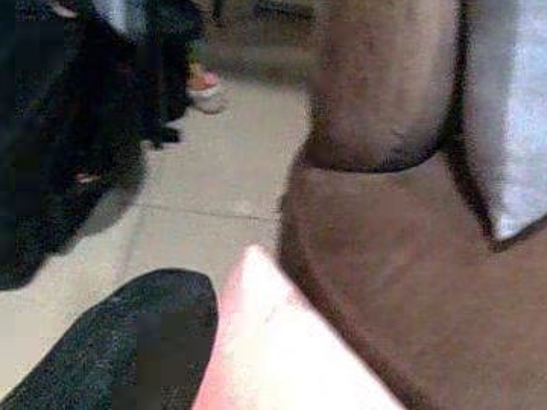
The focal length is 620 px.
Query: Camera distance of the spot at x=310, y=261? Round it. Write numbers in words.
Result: Sixty centimetres.
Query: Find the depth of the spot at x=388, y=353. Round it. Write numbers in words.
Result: Fifty-one centimetres.
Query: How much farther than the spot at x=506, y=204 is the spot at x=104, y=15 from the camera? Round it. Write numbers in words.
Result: Sixty-four centimetres.
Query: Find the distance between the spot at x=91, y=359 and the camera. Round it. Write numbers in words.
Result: Seven centimetres.
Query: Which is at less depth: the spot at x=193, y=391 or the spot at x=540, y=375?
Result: The spot at x=193, y=391.
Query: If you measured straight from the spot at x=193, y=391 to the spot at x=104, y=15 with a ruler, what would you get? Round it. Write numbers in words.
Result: One hundred sixteen centimetres.
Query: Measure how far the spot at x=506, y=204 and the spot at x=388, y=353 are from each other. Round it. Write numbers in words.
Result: Seventeen centimetres.
